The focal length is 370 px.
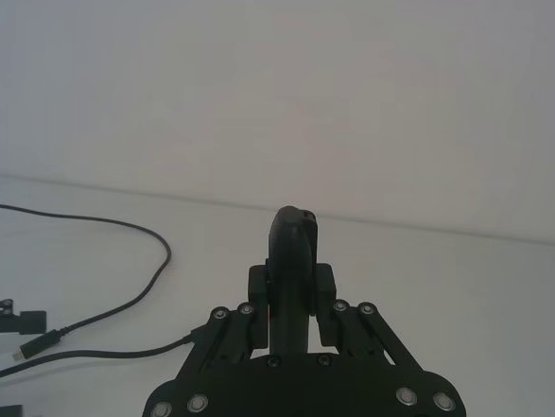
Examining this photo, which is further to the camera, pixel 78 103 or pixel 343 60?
pixel 78 103

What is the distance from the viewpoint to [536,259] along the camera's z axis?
16.77 inches

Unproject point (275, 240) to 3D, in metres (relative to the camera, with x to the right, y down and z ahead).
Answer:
(-0.001, 0.013, 0.156)

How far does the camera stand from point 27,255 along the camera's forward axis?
1.331ft

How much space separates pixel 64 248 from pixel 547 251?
56.6 centimetres

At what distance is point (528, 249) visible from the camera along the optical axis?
44.2 centimetres

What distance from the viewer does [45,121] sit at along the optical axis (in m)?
0.579

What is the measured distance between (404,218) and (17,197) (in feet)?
1.802

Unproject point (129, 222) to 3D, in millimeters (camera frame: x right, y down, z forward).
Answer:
(-188, 18, 469)

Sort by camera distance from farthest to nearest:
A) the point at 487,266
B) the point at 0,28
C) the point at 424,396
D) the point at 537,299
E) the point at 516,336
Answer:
1. the point at 0,28
2. the point at 487,266
3. the point at 537,299
4. the point at 516,336
5. the point at 424,396

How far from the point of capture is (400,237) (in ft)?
1.488

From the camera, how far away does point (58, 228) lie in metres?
0.457

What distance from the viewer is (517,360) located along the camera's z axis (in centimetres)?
30.6

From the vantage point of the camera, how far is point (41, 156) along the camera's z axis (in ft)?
2.006

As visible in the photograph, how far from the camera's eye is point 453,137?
17.80 inches

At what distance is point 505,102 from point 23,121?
2.257 ft

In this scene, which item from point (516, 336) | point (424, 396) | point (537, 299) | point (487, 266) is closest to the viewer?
point (424, 396)

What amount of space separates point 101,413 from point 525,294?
15.73 inches

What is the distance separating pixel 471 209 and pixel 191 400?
0.485 metres

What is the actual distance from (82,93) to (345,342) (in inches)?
22.01

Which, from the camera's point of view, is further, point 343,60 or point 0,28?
point 0,28

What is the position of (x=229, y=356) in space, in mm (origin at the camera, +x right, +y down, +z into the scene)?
(-17, 51, 128)

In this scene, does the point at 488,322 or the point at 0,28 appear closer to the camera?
the point at 488,322
